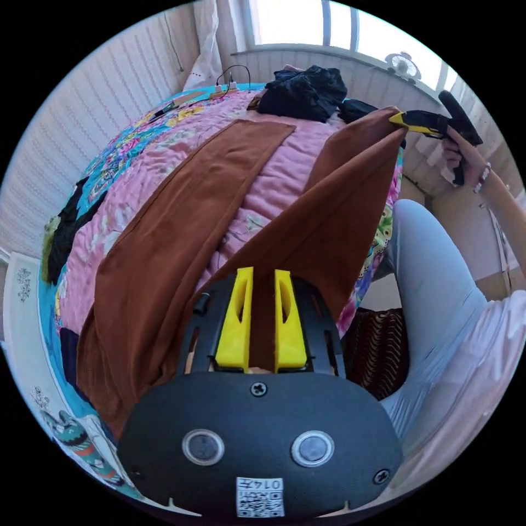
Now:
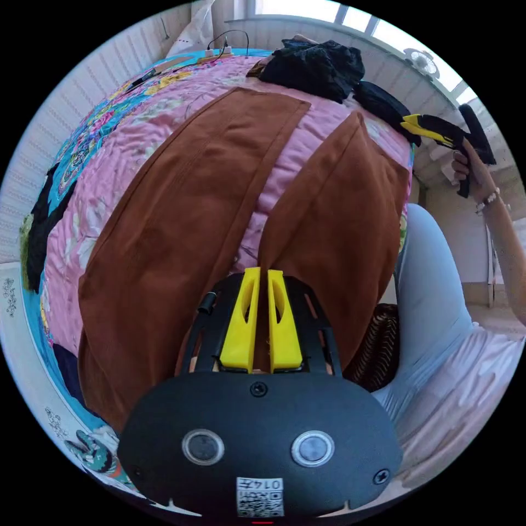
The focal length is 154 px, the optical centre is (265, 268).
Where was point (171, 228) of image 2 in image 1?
[179, 221]
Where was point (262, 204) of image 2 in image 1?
[248, 202]
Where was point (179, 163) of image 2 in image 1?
[190, 177]
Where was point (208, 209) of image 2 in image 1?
[208, 206]
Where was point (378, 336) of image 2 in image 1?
[383, 334]
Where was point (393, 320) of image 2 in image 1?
[397, 315]
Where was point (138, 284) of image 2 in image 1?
[148, 261]
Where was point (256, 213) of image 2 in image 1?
[243, 208]
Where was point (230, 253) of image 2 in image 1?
[220, 235]
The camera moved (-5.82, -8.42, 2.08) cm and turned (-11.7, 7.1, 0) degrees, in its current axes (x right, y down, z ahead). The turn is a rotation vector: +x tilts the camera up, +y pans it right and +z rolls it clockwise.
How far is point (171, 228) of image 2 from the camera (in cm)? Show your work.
In image 1: (179, 221)
Lens distortion: too large to triangulate
Depth ~ 20.3 cm
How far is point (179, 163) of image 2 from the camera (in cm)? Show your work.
In image 1: (190, 177)
Lens distortion: too large to triangulate
Depth ~ 21.1 cm
